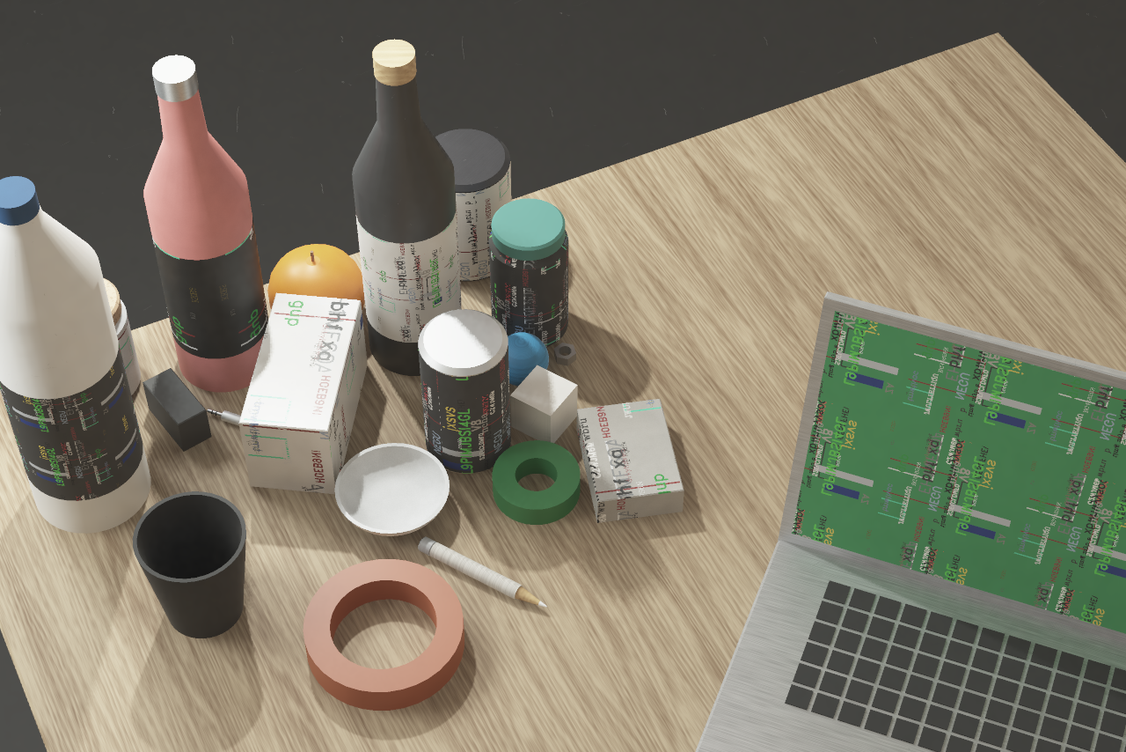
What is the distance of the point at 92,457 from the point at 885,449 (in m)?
0.567

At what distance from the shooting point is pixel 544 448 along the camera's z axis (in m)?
1.591

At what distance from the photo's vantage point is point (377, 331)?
1641 millimetres

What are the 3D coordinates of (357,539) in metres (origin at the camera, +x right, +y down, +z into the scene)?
(-0.154, 0.122, 1.558)

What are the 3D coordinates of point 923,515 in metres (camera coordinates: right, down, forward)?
(0.257, 0.099, 1.485)

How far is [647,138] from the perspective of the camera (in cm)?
297.2

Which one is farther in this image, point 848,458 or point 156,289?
point 156,289

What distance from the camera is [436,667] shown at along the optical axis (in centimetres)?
145.5

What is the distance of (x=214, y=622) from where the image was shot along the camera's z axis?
1483 mm

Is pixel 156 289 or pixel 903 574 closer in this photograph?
pixel 903 574

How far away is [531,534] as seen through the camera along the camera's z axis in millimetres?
1561

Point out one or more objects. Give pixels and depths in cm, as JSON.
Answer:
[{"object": "bottle", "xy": [64, 372], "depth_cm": 142.8}]

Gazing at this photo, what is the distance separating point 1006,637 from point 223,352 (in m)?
0.629

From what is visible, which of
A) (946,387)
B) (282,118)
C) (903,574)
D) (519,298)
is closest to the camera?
(946,387)

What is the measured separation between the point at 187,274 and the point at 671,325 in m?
0.398

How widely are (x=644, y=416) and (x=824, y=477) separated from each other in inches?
6.61

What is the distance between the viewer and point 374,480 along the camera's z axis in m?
1.588

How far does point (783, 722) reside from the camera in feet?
4.725
